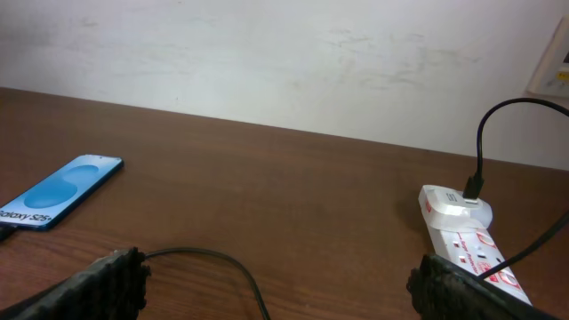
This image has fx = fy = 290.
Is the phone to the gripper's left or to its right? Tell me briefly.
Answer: Going by the photo, left.
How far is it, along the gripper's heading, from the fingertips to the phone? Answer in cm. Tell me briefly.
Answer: About 21.0 cm, forward only.
